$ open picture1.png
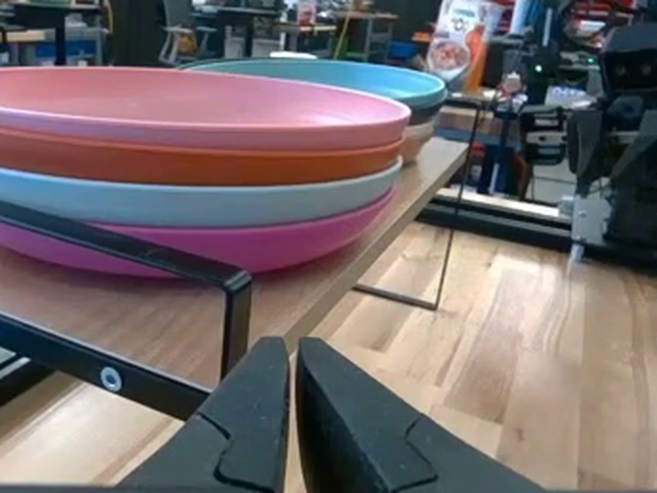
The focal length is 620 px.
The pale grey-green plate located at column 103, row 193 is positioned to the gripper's left.
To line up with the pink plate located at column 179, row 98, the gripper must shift left.
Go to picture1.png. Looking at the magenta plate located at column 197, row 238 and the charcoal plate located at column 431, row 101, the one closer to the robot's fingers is the magenta plate.
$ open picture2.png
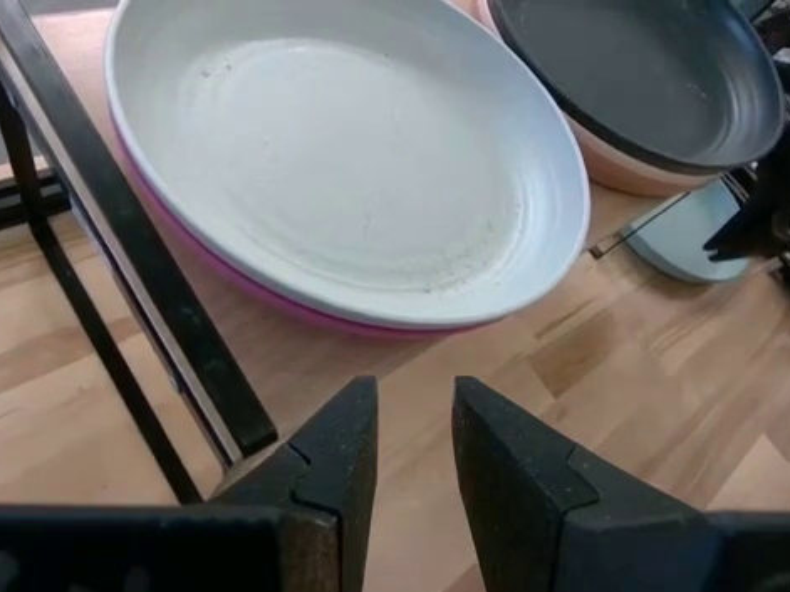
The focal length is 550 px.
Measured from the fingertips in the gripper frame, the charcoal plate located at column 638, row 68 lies 16.2 cm to the right, 8.2 cm up and 28.8 cm forward.
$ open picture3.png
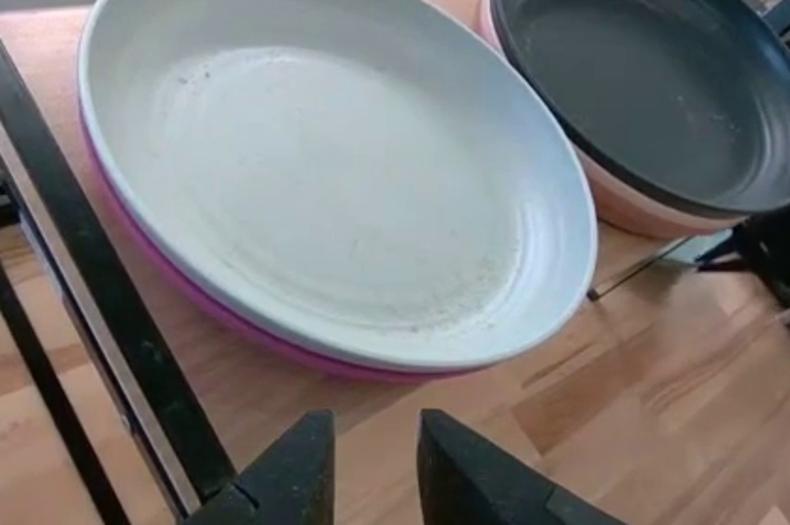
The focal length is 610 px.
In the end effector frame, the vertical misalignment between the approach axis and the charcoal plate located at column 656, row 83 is 7.2 cm up.
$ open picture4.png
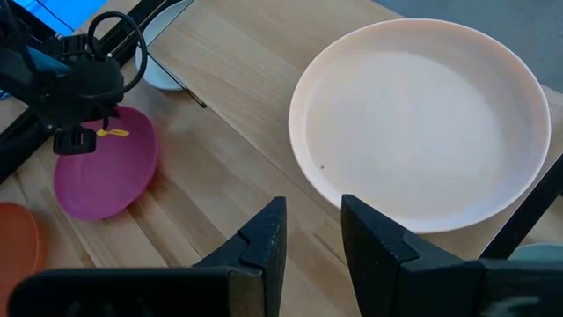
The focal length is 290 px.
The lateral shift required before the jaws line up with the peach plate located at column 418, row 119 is 10.4 cm to the right.
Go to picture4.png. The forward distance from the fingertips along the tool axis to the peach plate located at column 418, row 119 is 14.8 cm.
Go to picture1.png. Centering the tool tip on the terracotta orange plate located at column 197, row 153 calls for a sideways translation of 2.3 cm to the left.
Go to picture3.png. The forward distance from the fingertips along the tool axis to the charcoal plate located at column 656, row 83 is 29.6 cm.
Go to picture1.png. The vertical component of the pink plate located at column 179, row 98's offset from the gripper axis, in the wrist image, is 2.3 cm up.
